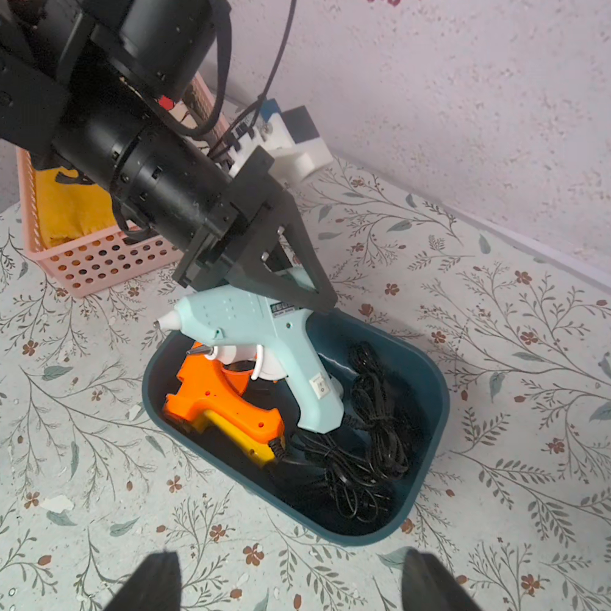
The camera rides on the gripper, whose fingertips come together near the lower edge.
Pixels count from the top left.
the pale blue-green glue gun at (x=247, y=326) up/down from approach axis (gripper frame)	Down 20mm
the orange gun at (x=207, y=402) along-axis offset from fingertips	238mm
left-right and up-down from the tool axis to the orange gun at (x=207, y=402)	Left 75mm and down 115mm
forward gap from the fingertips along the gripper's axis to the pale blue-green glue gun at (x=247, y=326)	180mm
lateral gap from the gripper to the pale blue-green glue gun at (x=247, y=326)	Left 29mm
